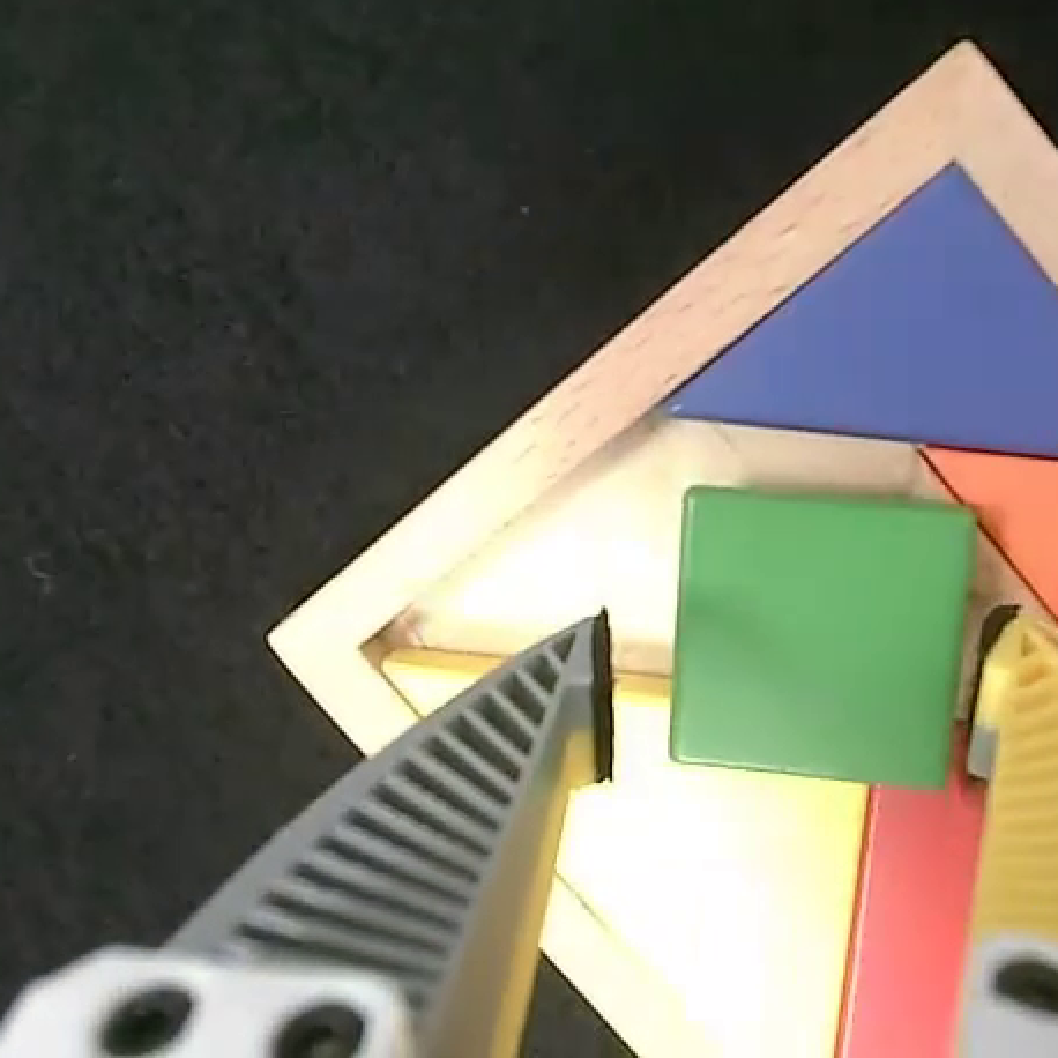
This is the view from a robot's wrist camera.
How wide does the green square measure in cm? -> Close to 3.5 centimeters.
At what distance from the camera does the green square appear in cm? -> The green square sits about 12.9 centimeters away.
